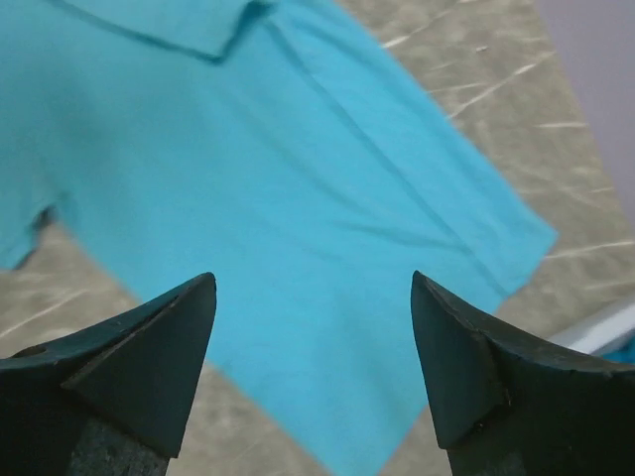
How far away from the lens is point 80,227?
346 mm

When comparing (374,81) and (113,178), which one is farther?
(374,81)

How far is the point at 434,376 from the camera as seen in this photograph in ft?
0.382

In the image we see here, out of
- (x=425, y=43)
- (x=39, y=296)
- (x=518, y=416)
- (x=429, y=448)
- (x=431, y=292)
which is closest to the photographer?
(x=518, y=416)

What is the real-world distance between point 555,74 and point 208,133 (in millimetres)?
395

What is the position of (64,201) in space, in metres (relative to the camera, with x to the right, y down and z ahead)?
(-0.232, -0.030, 0.345)

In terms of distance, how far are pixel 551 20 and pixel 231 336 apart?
1.616 ft

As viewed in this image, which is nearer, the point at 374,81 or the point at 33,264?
the point at 33,264

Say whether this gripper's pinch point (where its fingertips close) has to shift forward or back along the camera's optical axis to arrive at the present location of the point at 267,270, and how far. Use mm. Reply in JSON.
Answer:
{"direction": "forward", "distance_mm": 223}

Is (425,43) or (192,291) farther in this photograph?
(425,43)

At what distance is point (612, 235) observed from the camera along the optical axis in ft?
1.466

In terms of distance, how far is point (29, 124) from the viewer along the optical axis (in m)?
0.343

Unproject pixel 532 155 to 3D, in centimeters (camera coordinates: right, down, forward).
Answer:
(23.3, -9.1, 43.5)

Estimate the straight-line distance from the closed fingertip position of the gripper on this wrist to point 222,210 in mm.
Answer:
241

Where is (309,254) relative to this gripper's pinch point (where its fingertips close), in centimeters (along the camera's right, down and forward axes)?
(-1.0, -0.1, 23.0)

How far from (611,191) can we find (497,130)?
160mm

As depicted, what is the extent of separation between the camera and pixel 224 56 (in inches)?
14.83

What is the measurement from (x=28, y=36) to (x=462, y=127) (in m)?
0.428

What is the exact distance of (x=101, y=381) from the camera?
0.246ft

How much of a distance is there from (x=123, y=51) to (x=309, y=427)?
39.6 centimetres

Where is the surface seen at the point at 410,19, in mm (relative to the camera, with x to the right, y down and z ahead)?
(92, -234, 419)

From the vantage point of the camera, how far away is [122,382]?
0.083 metres

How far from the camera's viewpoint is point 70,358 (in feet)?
0.232

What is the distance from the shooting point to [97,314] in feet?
1.129

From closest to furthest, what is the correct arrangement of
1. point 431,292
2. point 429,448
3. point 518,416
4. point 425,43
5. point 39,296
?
point 518,416
point 431,292
point 39,296
point 429,448
point 425,43

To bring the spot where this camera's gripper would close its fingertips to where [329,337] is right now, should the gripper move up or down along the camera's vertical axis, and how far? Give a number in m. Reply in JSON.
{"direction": "down", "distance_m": 0.080}

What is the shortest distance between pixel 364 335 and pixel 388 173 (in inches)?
6.51
